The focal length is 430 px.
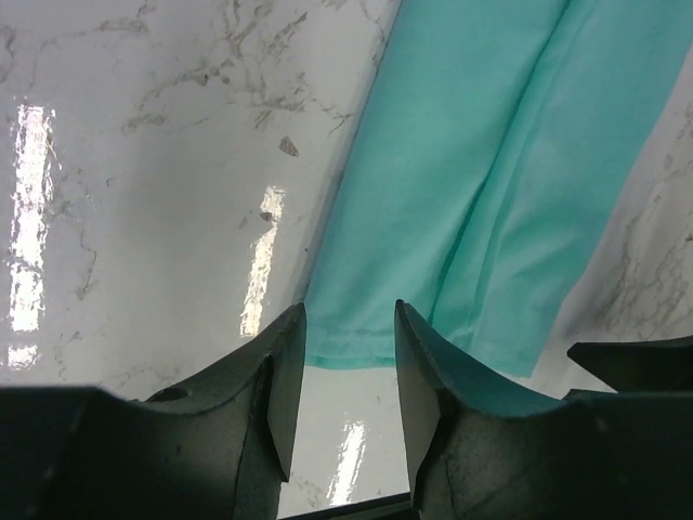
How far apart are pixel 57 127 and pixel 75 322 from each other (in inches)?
3.07

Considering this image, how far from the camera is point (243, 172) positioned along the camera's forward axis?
0.19 m

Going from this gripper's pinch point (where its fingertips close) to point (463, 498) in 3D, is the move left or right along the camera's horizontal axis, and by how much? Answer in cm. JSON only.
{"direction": "right", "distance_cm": 1.9}

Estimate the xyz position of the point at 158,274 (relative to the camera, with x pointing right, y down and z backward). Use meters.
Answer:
(-0.085, 0.006, -0.185)

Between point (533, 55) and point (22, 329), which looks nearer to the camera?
point (22, 329)

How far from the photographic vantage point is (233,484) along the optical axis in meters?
0.06

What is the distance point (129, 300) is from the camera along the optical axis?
18.2 centimetres

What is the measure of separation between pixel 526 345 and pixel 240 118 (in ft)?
0.80

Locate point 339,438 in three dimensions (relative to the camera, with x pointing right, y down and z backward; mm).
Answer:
(-8, 109, -260)

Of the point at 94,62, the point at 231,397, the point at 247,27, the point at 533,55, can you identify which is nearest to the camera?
the point at 231,397

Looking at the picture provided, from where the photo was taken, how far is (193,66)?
16.9 centimetres

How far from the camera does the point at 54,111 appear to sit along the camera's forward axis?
0.15 m

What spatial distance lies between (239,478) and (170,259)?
0.14 meters

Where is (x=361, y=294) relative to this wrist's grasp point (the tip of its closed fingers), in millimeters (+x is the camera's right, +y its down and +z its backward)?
(6, -1, -81)

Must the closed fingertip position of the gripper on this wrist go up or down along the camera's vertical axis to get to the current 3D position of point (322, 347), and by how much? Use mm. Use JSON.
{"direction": "down", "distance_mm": 25}

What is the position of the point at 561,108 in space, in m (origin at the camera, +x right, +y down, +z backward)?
(0.123, -0.090, -0.247)

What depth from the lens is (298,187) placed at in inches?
8.01

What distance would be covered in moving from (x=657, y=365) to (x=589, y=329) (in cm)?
5.6

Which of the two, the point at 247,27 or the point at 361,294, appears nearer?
the point at 247,27

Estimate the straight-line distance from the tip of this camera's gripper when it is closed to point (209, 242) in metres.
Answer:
0.08

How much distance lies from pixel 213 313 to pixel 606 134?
0.27m

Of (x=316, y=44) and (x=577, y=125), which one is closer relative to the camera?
(x=316, y=44)

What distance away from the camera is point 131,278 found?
0.592ft

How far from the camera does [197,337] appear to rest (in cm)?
20.1

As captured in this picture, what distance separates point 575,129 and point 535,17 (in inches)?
2.72

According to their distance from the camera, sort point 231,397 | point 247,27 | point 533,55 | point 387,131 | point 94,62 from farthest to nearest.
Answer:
point 533,55, point 387,131, point 247,27, point 94,62, point 231,397

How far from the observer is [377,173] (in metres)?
0.22
